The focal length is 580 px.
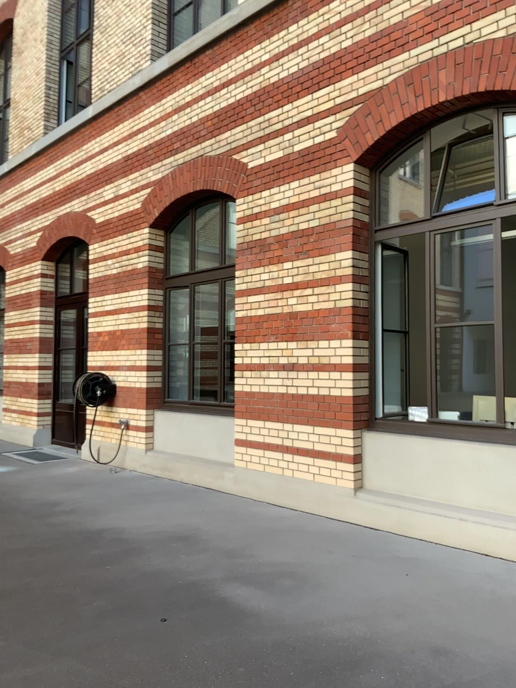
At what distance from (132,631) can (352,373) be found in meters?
2.74

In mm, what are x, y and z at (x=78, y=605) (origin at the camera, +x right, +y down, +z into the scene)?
(-1039, 1506, 3316)

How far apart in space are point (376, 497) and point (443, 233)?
225 cm

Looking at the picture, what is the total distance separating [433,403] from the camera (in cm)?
477

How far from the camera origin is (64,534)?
4.54m

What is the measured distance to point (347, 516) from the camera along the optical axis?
4.86 m

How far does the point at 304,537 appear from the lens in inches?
177

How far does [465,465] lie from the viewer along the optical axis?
4.38 meters

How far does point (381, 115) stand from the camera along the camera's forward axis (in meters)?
4.91

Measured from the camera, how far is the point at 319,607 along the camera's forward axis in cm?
324

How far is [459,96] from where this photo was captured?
172 inches

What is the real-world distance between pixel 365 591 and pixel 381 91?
3973 mm

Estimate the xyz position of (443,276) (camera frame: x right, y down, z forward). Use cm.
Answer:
(151, -53, 473)

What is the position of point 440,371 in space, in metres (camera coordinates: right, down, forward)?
(1.49, 0.24, 4.76)

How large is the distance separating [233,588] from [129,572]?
0.75m

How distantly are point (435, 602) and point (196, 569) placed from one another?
152cm

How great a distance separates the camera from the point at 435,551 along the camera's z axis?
4109mm
